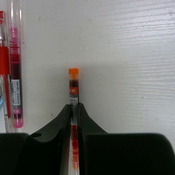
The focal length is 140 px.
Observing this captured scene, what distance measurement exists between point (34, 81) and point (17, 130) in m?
0.069

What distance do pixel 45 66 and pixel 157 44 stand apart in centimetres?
10.7

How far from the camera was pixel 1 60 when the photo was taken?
0.146 meters

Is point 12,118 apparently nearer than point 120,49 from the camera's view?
No

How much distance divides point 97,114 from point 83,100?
0.021 meters

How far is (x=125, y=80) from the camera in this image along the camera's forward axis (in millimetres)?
138

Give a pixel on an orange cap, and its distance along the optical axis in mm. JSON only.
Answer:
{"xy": [73, 71], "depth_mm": 137}

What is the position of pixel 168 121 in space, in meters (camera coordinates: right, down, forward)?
(0.076, 0.032, 0.139)

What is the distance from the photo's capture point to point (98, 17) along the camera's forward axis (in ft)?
0.430

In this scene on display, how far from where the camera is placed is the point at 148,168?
29 millimetres

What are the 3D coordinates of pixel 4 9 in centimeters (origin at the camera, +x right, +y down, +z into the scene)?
(-8.6, -8.2, 14.5)

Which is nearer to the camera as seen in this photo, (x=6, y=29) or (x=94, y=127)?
(x=94, y=127)

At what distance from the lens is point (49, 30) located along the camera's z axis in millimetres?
141

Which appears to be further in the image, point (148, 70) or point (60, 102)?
point (60, 102)

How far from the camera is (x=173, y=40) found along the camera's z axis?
0.409ft

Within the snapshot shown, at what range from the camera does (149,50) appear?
0.129 meters

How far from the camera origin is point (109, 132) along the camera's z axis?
0.152m

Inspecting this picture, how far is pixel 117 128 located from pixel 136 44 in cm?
8.4
